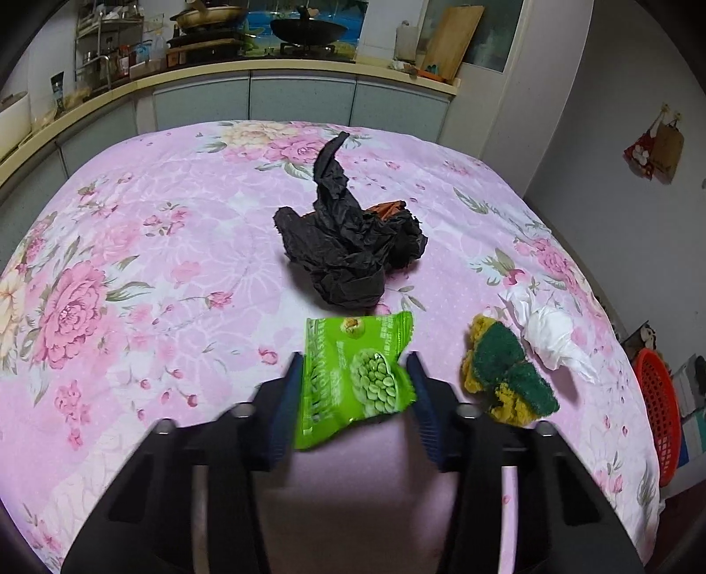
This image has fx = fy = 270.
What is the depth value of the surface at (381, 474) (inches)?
Approx. 3.8 in.
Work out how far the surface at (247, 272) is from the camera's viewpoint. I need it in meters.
Approx. 0.151 m.
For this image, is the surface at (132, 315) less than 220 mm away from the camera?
Yes.
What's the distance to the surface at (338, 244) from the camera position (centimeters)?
Approx. 11.1 cm.
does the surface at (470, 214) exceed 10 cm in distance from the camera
Yes.
